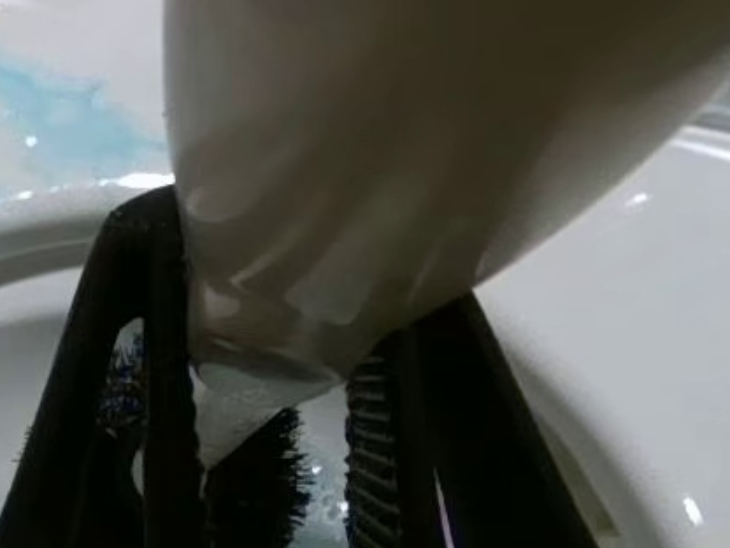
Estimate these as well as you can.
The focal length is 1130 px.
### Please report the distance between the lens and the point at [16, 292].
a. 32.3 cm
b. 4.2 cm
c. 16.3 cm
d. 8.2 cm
a. 32.3 cm

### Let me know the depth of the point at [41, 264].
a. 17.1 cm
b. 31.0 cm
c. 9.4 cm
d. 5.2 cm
b. 31.0 cm

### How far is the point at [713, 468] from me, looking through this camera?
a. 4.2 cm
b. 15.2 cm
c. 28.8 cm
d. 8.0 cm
c. 28.8 cm

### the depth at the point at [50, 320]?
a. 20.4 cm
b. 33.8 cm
b. 33.8 cm

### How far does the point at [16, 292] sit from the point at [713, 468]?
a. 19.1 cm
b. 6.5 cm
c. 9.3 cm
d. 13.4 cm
a. 19.1 cm

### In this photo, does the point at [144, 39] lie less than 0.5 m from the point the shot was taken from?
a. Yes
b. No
a. Yes

